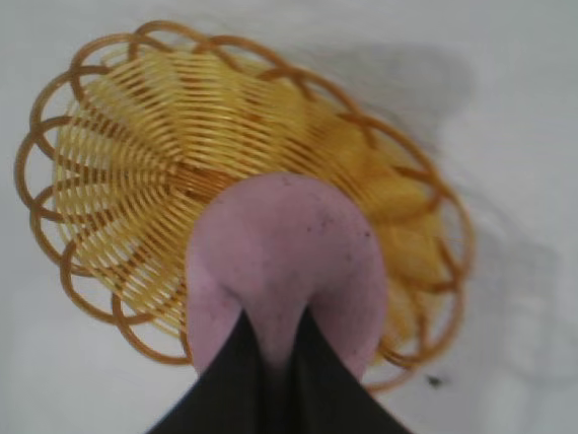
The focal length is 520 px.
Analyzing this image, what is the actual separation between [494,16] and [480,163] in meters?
0.056

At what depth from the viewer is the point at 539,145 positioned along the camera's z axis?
20.3 centimetres

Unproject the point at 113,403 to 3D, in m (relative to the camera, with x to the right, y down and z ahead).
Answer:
(-0.088, 0.093, 0.261)

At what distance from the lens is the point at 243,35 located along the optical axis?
21.5 centimetres

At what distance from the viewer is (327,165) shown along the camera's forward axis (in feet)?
0.700

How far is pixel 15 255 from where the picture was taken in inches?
9.96

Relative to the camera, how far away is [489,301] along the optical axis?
0.695ft

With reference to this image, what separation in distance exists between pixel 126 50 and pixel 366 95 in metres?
0.102

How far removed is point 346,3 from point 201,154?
3.41 inches

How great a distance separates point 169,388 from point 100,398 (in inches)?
1.41

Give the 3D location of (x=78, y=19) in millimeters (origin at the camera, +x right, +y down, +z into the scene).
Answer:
(-92, -87, 227)

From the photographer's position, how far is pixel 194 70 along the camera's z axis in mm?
212

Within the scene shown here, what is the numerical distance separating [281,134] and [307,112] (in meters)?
0.014

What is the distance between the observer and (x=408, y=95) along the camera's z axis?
20.8 cm

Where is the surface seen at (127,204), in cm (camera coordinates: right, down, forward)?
(-7.3, -0.6, 23.2)

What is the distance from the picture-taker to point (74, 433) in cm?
26.5

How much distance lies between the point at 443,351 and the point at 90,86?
185 millimetres

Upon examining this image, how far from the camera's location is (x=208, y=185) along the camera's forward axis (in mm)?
230
